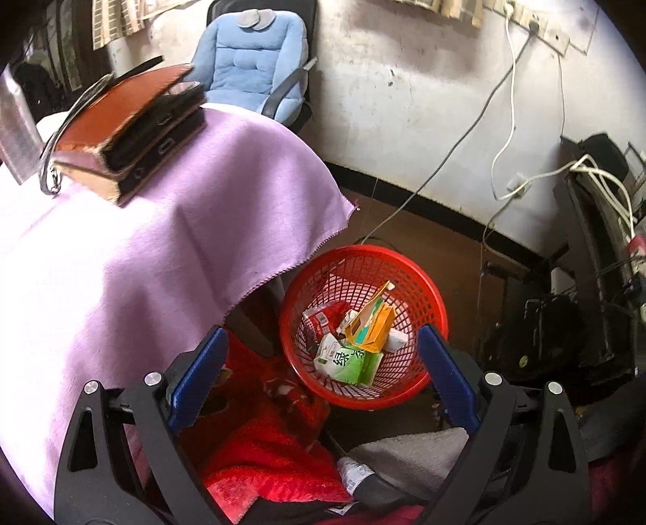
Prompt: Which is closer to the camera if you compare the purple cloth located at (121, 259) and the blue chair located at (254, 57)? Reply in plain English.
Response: Comparing the purple cloth located at (121, 259) with the blue chair located at (254, 57), the nearer to the camera is the purple cloth.

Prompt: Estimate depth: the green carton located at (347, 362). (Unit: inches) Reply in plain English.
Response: Seen from the camera, the green carton located at (347, 362) lies at a depth of 11.9 in.

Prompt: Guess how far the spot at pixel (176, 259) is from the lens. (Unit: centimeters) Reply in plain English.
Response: In camera coordinates, the spot at pixel (176, 259) has a depth of 10.6 cm.

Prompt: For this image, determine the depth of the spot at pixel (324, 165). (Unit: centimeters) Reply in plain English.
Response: The spot at pixel (324, 165) is at a depth of 21.3 cm.

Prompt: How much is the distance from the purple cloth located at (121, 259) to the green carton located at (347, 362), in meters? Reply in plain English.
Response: Measured point to point, the purple cloth located at (121, 259) and the green carton located at (347, 362) are 0.284 m apart.

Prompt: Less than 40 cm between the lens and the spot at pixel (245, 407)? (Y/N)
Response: Y

